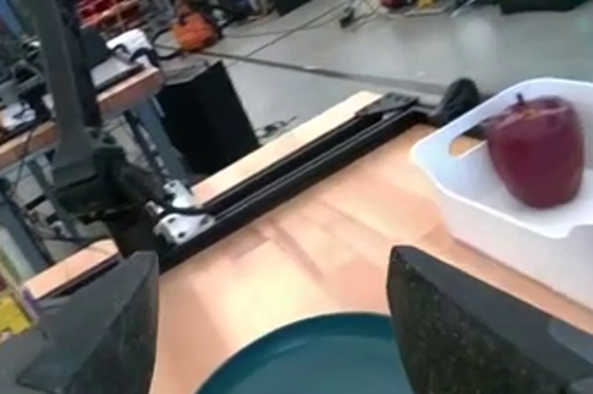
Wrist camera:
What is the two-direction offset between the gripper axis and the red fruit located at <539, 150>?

23.6 cm to the right, 7.2 cm down

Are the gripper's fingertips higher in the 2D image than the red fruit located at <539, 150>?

no

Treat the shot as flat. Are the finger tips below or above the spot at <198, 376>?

above

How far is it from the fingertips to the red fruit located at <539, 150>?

40.0 cm

